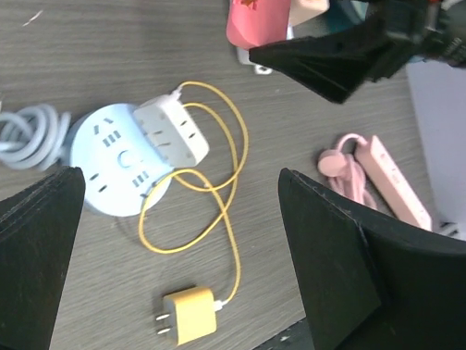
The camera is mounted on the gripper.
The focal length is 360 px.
Suppose a sheet of paper hides the photo's left half. Would most of the pale blue round socket hub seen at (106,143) be hidden?
=> Yes.
Which side should I shove the pale blue round socket hub from, right or left, so it slides out of the frame across the closer side edge?
=> Right.
